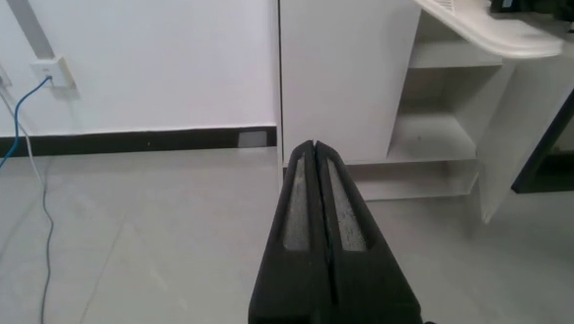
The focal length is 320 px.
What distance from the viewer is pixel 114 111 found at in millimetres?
948

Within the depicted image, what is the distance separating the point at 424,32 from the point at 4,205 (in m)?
1.21

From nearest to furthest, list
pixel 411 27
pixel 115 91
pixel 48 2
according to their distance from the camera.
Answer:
pixel 411 27, pixel 48 2, pixel 115 91

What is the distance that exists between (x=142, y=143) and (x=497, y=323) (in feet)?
3.40

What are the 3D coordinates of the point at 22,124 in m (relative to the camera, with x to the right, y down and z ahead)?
(-0.787, -0.110, 0.948)

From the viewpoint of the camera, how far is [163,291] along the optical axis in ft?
2.30

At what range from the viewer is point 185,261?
758 millimetres

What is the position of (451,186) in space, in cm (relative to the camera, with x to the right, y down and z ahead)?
(47.4, 7.0, 92.6)

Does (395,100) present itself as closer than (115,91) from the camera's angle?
Yes

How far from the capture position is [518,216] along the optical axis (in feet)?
2.83

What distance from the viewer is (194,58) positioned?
2.875 feet

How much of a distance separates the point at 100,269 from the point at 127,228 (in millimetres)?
117

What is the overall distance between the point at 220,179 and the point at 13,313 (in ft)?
1.78

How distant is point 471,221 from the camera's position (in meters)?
0.85

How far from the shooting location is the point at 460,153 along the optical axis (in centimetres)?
81.1

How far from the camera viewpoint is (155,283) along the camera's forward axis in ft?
2.34

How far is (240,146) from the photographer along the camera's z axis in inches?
41.37

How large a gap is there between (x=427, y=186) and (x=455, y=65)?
358mm

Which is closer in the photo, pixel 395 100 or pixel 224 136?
pixel 395 100

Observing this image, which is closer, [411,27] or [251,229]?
[411,27]

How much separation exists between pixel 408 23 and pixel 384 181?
0.46 meters

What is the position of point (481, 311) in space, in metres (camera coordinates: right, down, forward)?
(0.416, 0.320, 0.677)

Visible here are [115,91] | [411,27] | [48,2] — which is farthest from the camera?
[115,91]
